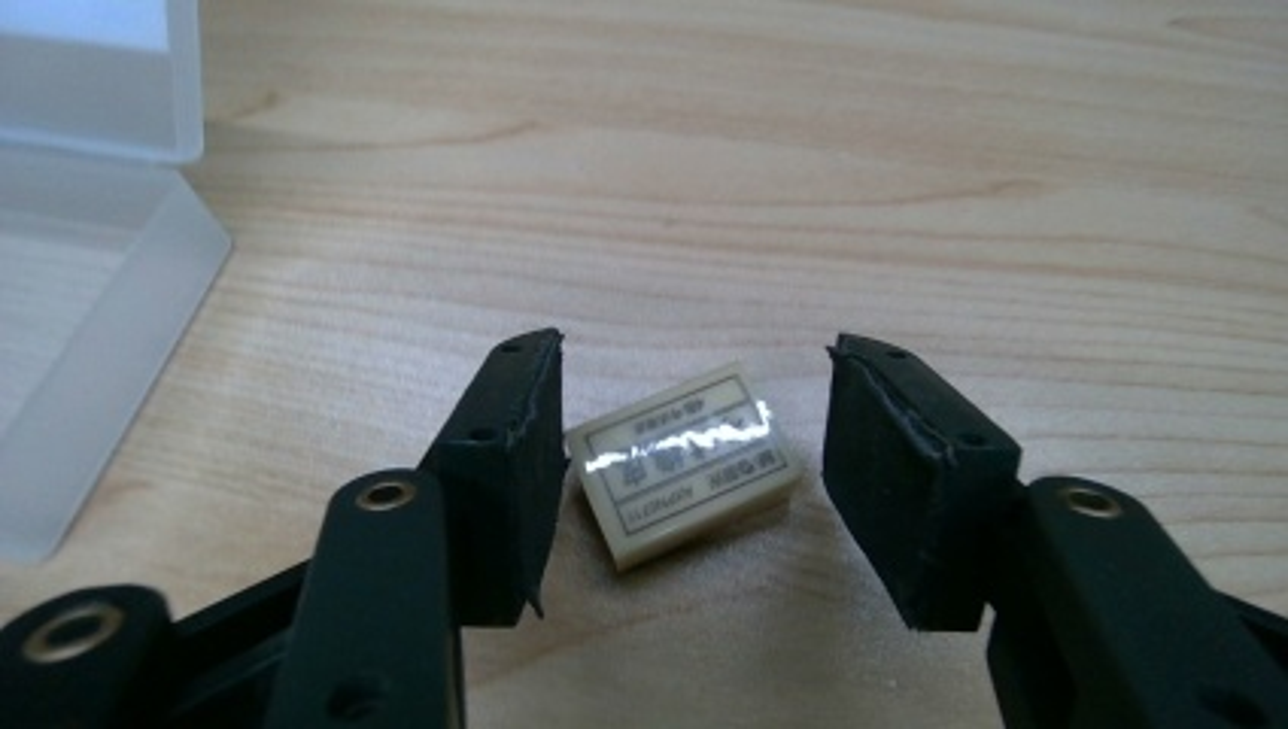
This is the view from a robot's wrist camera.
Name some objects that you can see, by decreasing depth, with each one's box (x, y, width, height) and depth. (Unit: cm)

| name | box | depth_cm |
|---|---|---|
| translucent white plastic box | [0, 0, 231, 562] | 14.0 |
| small beige eraser | [568, 364, 234, 207] | 10.5 |

